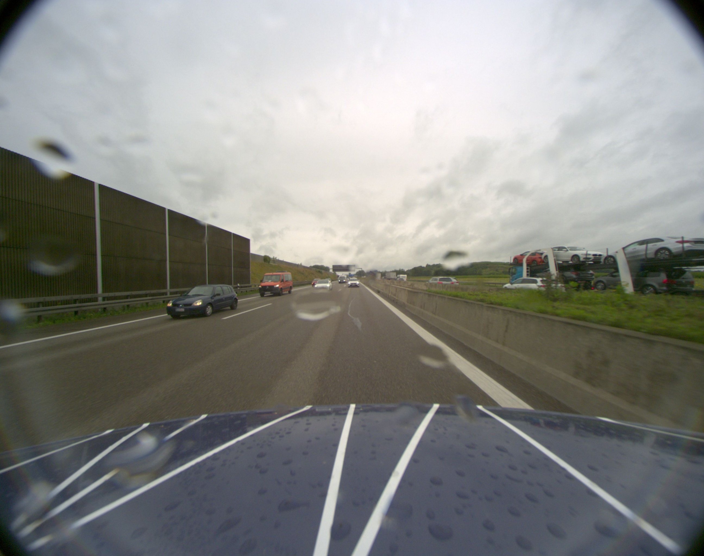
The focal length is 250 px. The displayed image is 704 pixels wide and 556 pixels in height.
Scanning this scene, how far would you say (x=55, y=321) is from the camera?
10.5m

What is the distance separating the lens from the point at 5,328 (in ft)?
29.1

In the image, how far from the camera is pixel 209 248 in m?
24.1

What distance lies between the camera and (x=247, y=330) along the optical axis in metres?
8.36

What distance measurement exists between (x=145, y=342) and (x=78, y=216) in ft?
36.2

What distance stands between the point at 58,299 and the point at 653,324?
18.7 m

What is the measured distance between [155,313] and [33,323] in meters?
4.18

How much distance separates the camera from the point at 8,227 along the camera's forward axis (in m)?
10.1

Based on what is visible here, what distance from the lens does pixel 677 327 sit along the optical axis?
328 cm

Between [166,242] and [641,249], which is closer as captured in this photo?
[641,249]

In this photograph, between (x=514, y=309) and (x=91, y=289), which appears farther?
(x=91, y=289)

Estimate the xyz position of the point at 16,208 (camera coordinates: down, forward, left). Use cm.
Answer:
(-301, 1030, 1404)

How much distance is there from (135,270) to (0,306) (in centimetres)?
710

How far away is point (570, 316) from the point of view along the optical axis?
4364mm

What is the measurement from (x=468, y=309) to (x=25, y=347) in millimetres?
11936

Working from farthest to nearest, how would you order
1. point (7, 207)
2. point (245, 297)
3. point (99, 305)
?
point (245, 297) > point (99, 305) > point (7, 207)

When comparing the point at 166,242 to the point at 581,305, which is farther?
the point at 166,242

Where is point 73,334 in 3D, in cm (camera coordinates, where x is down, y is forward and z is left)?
(187, 863, 976)

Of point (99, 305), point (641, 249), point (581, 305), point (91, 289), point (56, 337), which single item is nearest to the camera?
point (581, 305)

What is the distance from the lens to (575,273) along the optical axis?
18.3 m

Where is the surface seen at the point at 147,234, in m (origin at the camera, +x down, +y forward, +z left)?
(-3.18, 16.86, 14.01)

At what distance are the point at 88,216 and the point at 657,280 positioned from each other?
100 ft

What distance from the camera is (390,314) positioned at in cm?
1076
